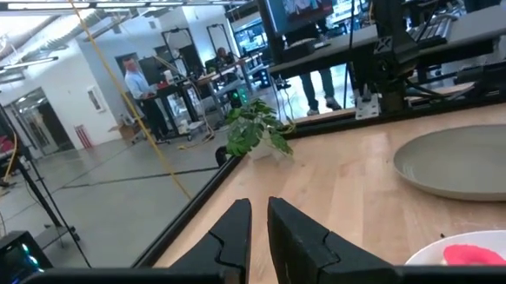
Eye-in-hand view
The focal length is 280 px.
> move needed by the fingertips to reach the red donut at pixel 462,255, gripper frame
Right 8.3 inches; down 4.9 inches; forward 4.8 inches.
> move needed by the fingertips to reach the white plate at pixel 489,240, gripper frame
Right 9.8 inches; down 4.6 inches; forward 5.4 inches.
